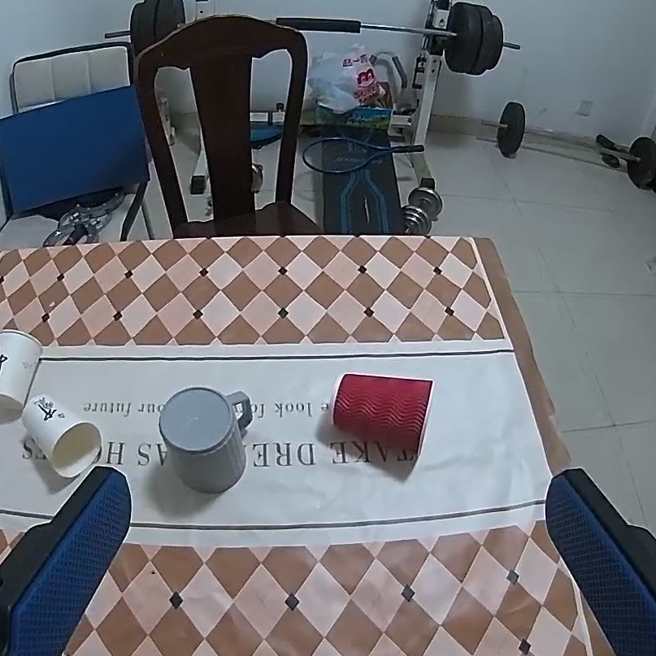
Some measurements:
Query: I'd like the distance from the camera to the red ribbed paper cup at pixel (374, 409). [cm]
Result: Maybe 53.3cm.
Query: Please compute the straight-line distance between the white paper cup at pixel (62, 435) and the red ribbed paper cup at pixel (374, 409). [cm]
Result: Close to 34.1cm.
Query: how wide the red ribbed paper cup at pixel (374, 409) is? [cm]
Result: 7.1cm
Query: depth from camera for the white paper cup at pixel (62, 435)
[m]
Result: It's roughly 0.475m from the lens.
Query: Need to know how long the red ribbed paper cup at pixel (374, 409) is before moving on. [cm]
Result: Maybe 10.1cm.
